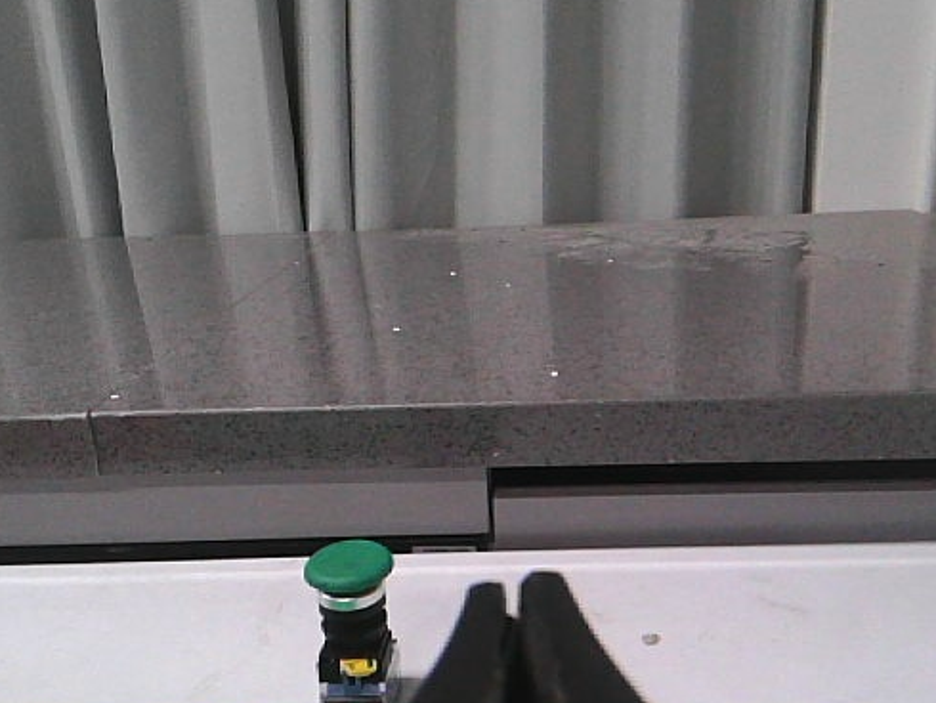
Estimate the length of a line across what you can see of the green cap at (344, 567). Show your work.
Actual size ≈ 3.8 cm
Edge pixels: (304, 567), (390, 567)
Size in pixels = 390 - 304 = 86 px
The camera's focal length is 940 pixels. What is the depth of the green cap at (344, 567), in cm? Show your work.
Depth = focal length * actual size / size in pixels = 940 * 3.8 / 86 = 41.5 cm
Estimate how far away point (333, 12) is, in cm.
106.3
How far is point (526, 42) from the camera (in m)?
1.074
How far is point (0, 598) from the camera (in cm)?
54.6
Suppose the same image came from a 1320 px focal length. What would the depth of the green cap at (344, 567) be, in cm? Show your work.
Depth = focal length * actual size / size in pixels = 1320 * 3.8 / 86 = 58.3 cm
